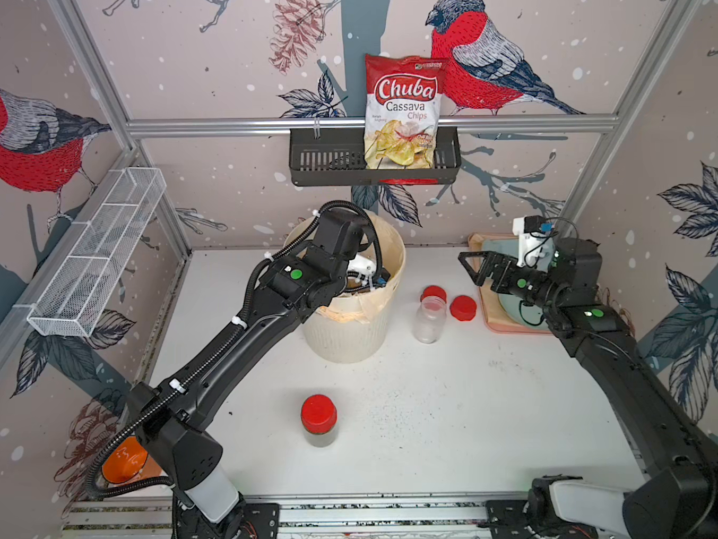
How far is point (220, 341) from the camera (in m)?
0.469
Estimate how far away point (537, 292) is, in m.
0.646
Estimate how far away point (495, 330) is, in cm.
103.0
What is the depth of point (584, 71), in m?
0.893
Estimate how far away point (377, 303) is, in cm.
76.6
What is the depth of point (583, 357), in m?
0.546
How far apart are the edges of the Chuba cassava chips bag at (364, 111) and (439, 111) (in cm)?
17.1
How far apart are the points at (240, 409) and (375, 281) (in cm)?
50.1
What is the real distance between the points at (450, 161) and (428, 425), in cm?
63.3
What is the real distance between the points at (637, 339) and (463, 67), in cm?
76.8
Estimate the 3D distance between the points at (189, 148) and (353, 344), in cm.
67.7
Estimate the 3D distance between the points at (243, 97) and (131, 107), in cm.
27.6
